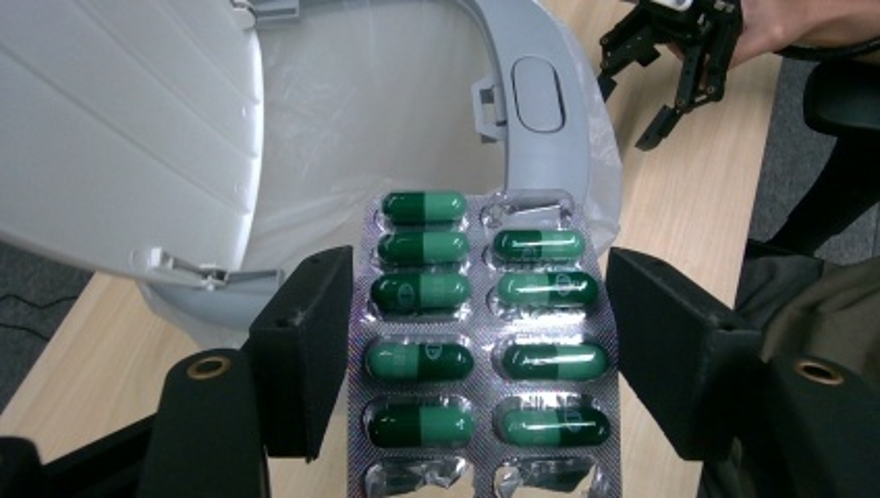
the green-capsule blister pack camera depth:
3.1 in.
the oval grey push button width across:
0.8 in.
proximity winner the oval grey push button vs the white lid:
The white lid.
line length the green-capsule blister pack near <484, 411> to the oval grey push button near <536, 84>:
6.4 in.
